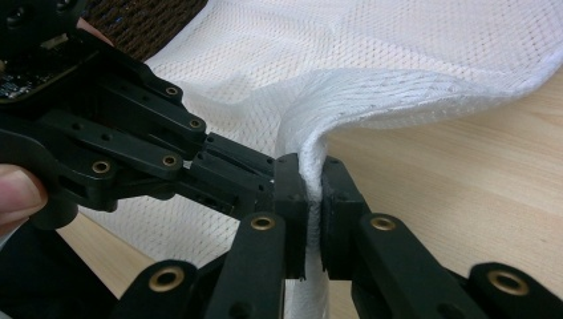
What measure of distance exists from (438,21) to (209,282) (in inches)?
11.58

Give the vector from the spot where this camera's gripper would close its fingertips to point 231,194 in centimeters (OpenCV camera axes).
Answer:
(-3.0, 0.9, 1.0)

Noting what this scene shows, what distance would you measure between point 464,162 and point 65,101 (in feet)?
0.740

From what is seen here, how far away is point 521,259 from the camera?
157 mm

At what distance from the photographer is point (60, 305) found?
29.3cm

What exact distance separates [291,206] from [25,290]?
401 millimetres

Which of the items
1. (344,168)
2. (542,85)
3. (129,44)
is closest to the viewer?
(344,168)

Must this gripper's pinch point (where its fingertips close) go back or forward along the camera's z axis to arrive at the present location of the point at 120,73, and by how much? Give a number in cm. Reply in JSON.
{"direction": "forward", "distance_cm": 2.4}

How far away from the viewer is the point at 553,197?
0.169 metres

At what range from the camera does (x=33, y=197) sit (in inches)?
4.22

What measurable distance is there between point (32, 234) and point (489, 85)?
0.516 m

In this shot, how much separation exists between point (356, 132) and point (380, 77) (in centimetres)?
10.3

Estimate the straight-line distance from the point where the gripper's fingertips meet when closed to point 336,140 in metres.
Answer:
0.123

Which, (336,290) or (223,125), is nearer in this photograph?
(336,290)

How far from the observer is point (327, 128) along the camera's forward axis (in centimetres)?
11.0

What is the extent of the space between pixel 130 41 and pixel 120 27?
0.018 meters

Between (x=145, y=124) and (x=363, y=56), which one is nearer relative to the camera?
(x=145, y=124)

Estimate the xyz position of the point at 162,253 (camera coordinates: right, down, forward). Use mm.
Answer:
(-90, 72, 220)

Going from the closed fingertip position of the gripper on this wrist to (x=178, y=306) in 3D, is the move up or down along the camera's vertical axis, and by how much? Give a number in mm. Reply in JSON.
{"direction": "down", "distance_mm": 19}

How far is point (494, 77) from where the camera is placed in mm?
215

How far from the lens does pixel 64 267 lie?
0.329 meters

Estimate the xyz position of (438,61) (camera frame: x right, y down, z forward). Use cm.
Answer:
(13.0, -8.0, 23.6)

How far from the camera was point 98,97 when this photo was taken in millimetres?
129

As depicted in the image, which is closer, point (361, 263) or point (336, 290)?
point (361, 263)

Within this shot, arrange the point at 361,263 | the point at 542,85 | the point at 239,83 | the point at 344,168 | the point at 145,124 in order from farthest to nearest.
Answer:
the point at 239,83 > the point at 542,85 > the point at 145,124 > the point at 344,168 > the point at 361,263

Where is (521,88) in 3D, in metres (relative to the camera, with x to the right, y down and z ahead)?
(0.169, -0.050, 0.201)

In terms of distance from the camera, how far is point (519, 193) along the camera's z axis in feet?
0.572
